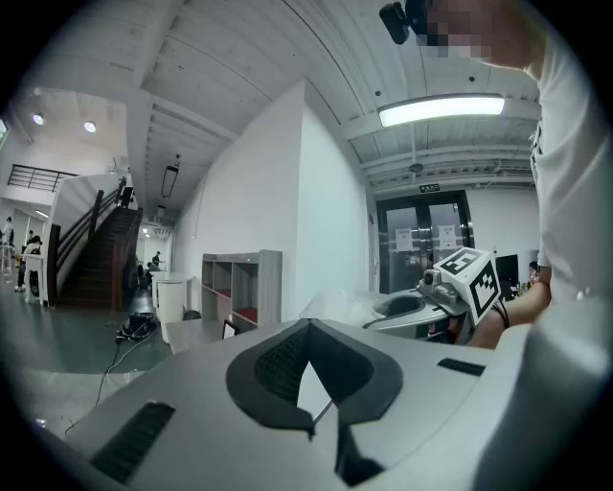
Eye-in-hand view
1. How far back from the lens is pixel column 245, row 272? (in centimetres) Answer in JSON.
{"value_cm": 81.8}
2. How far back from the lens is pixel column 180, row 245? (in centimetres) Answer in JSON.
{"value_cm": 287.5}
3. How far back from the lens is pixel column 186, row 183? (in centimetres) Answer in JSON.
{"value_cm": 248.0}
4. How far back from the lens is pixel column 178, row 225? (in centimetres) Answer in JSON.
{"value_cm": 366.5}
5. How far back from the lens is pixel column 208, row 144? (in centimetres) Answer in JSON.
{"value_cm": 164.2}
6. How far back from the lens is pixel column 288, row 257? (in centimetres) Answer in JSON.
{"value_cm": 69.4}
